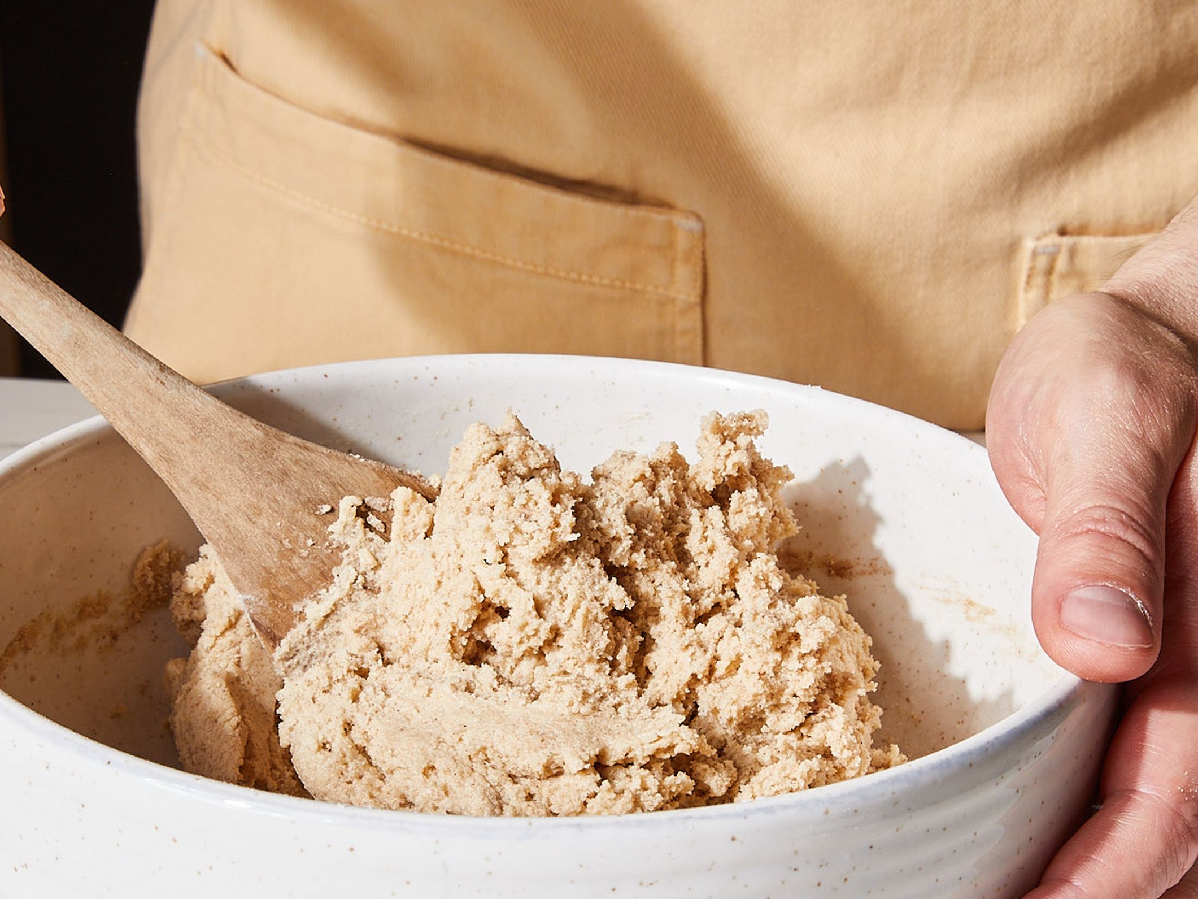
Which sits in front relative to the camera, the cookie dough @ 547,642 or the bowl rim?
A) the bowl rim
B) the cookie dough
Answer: A)
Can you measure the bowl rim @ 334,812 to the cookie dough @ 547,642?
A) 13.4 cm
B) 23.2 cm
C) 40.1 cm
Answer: A)
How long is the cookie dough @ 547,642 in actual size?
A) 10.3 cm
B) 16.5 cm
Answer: B)
